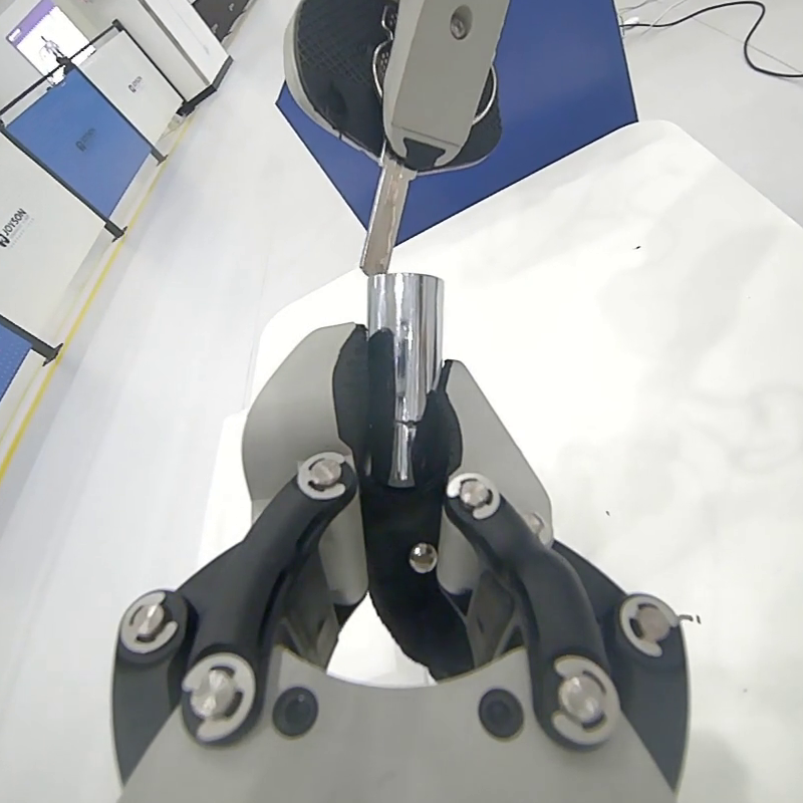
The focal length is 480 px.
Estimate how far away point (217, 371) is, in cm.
192.0
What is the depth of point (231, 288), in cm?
229.9
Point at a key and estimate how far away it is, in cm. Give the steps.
Position in the image: (387, 225)
Opposite edges: (369, 275), (399, 165)
Size in pixels = √((399 - 369)² + (275 - 165)²) = 114 px
Actual size ≈ 2.8 cm
Distance = focal length · actual size / size in pixels = 480 · 2.8 / 114 = 11.8 cm
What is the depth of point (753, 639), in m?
0.25
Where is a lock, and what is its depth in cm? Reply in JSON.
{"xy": [403, 335], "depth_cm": 11.4}
